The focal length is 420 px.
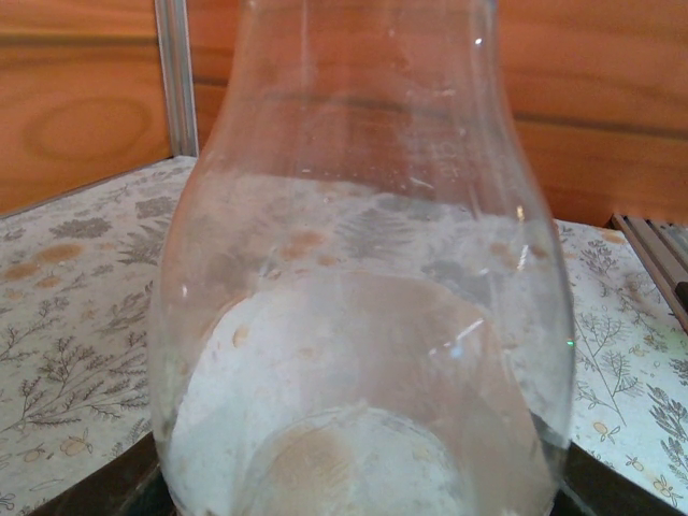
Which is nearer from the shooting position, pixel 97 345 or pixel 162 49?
pixel 97 345

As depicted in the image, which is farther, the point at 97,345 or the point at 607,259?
the point at 607,259

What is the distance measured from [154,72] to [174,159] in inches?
5.82

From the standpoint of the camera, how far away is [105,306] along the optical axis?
13.52 inches

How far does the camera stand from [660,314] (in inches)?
15.35

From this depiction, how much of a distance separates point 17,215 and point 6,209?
68 mm

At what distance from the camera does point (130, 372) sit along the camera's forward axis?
282 mm

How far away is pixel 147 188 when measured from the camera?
0.59 m

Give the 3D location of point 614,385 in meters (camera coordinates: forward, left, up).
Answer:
(0.302, -0.196, -0.093)

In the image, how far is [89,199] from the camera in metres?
0.54

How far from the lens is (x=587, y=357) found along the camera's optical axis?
328 millimetres

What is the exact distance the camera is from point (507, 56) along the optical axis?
564mm

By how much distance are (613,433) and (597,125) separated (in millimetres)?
457

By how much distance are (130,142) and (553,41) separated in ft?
2.14

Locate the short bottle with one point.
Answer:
(366, 301)

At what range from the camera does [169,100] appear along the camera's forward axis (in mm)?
737

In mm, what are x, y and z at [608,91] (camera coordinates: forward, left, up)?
(549, -349, 218)

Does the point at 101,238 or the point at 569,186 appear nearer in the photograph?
the point at 101,238
